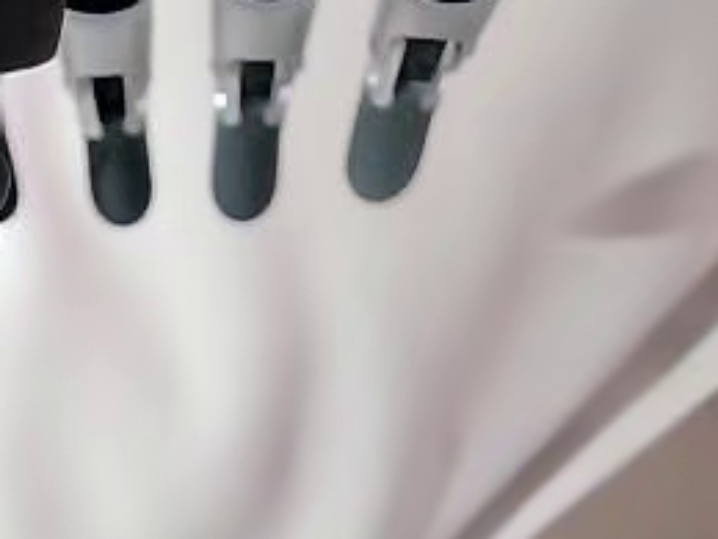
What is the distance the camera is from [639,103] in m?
0.304

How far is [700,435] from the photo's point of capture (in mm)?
379

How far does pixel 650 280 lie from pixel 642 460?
0.078m

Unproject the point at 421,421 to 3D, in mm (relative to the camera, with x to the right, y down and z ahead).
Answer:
(20, 49, 293)

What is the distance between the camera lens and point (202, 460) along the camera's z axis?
0.255 metres

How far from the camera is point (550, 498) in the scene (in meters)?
0.355

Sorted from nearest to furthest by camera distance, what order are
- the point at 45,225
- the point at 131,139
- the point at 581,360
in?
the point at 131,139 → the point at 45,225 → the point at 581,360

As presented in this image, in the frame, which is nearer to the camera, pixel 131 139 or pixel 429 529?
pixel 131 139

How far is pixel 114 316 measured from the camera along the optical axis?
0.242 m

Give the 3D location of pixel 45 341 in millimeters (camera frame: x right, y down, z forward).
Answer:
(-87, 18, 237)

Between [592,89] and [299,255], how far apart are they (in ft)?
0.319

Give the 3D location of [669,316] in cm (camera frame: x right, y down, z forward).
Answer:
(10.6, 1.9, 35.3)

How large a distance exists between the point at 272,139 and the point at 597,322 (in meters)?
0.183

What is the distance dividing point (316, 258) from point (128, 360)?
62 millimetres

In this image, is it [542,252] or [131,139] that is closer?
[131,139]

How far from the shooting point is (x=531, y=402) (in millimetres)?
320

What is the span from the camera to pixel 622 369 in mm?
346

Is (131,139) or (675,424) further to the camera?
(675,424)

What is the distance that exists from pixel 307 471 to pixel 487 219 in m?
0.092

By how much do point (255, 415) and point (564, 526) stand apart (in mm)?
155

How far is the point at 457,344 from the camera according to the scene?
0.293 meters

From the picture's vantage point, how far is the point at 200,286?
250mm

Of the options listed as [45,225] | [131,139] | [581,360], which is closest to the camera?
[131,139]
